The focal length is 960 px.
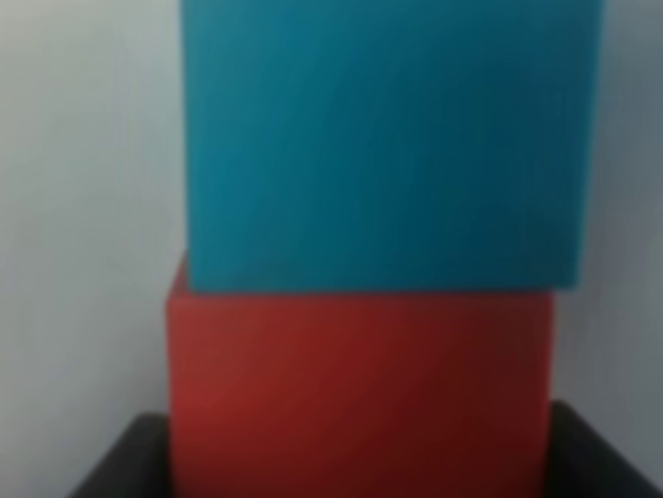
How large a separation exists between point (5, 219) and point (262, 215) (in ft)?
0.168

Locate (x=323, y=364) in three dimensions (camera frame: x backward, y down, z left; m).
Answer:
(-0.104, 0.012, 0.001)

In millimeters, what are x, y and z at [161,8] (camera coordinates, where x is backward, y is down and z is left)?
(-126, -32, 22)

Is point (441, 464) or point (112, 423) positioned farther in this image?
point (112, 423)

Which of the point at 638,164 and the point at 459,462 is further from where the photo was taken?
the point at 638,164

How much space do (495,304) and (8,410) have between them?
0.238 feet

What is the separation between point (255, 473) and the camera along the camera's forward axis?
0.356ft

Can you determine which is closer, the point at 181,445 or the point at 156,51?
the point at 181,445

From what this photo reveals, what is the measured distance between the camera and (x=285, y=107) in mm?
93

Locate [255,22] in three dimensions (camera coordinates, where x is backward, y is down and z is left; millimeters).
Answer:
(-90, -21, 7)

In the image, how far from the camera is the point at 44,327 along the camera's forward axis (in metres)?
0.135

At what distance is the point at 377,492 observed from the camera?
109mm

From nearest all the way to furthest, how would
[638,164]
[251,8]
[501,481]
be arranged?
[251,8], [501,481], [638,164]

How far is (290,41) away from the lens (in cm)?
9.0

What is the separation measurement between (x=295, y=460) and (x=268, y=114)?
0.040m

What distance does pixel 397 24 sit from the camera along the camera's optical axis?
9.0 cm

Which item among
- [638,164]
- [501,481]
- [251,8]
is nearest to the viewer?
[251,8]

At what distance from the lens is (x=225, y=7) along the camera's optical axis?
90 mm

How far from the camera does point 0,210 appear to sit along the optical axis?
13.1 cm

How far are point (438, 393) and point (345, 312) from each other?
0.046 feet

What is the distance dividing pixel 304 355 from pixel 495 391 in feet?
0.070

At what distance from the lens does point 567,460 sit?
4.26 inches

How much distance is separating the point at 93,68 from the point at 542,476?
0.076m
